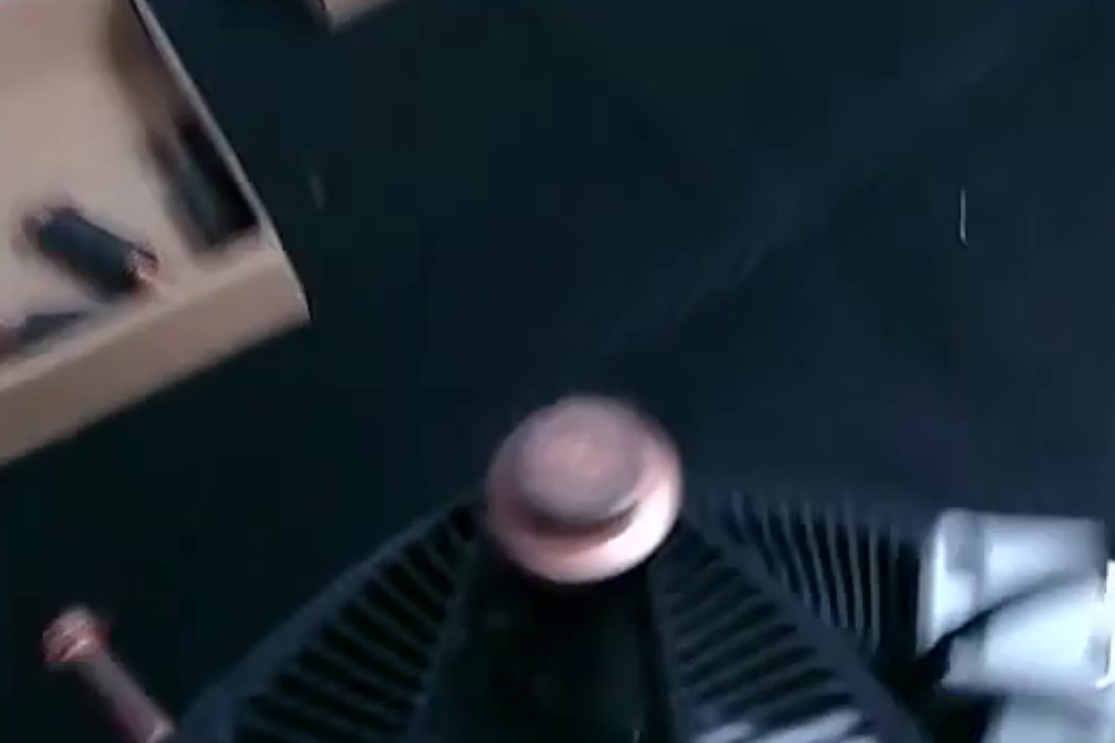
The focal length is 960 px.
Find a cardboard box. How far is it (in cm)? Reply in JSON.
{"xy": [60, 76], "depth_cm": 37.8}
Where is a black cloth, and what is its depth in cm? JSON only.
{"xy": [655, 157], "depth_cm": 36.9}
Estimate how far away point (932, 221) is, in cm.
35.9
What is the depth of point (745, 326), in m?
0.34
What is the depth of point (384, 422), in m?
0.32
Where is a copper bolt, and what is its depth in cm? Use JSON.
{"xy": [585, 482], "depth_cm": 11.0}
